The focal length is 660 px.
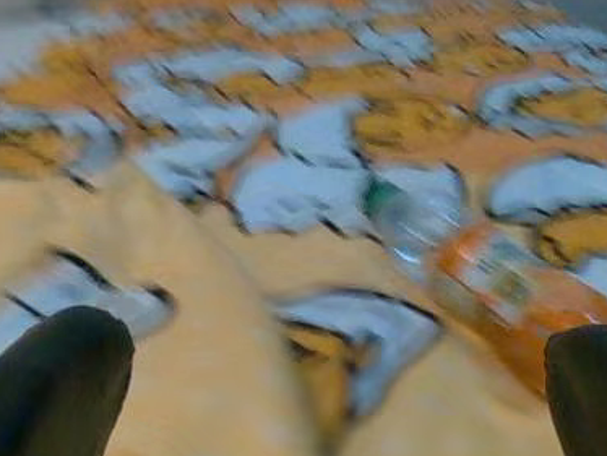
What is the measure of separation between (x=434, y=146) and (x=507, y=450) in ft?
1.131

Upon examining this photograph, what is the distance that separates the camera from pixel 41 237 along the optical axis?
1.255ft

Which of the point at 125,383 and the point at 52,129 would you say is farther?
the point at 52,129

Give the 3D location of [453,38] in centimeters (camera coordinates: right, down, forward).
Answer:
(20.4, -25.7, 93.8)

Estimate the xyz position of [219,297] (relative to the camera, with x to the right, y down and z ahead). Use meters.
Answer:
(-0.039, 0.033, 0.305)

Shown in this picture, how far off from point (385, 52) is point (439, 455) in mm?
681

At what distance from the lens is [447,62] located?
83.7cm

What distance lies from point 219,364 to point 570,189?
34.5cm

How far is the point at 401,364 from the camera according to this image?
1.090 ft

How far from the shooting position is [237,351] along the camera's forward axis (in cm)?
26.6

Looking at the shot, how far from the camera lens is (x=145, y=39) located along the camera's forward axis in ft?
3.219

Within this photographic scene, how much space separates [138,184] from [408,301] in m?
0.178

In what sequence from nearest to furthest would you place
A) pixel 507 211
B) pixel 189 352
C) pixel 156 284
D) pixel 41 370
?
pixel 41 370 < pixel 189 352 < pixel 156 284 < pixel 507 211

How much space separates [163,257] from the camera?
347 mm

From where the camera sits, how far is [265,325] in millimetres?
288

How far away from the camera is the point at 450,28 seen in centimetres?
98.4

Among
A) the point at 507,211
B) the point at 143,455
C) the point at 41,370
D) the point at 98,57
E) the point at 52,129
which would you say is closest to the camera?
the point at 41,370

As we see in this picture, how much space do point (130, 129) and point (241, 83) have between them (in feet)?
0.588

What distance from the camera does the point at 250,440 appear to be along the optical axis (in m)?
0.226

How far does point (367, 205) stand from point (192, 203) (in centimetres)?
13.1

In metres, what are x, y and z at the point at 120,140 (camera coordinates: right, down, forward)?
(-0.171, -0.081, 0.626)

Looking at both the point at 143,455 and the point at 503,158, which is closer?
the point at 143,455

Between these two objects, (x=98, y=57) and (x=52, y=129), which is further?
(x=98, y=57)
